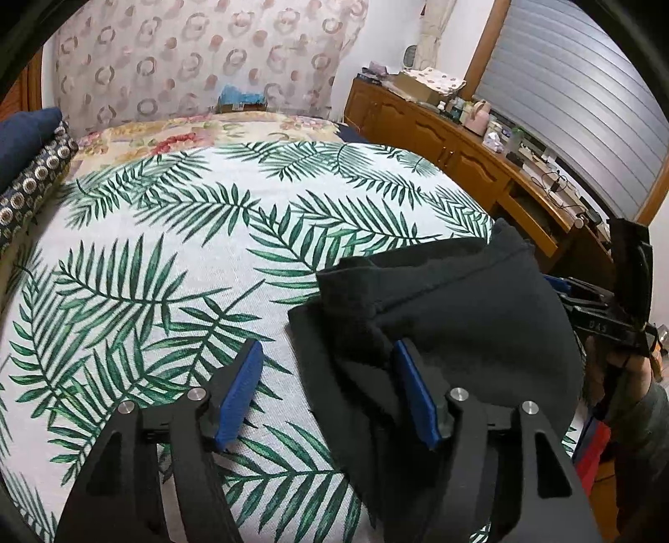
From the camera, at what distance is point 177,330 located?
124 millimetres

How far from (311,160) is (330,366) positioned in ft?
0.773

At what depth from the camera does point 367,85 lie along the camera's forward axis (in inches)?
60.95

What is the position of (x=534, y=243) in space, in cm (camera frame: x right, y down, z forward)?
(95.5, -17.8, 89.7)

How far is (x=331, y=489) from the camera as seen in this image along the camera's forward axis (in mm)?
95

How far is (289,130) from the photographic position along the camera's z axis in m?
1.025

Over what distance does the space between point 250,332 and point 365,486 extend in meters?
0.102

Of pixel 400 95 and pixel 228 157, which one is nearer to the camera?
pixel 228 157

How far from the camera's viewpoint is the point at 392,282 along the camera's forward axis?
0.122 metres

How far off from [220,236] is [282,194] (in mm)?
75

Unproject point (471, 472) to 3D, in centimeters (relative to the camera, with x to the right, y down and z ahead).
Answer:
(3.5, 4.6, 4.3)

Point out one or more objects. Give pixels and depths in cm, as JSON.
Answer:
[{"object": "soft black knit garment", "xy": [460, 318], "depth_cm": 11.6}, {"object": "palm-leaf printed bedspread", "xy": [167, 251], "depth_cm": 15.4}]

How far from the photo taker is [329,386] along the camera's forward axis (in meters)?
0.124

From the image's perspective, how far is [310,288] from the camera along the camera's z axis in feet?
0.544

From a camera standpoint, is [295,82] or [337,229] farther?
[295,82]

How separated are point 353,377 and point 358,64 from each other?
2280mm

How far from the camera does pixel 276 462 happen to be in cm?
9.8

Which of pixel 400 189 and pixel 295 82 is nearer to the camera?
pixel 400 189
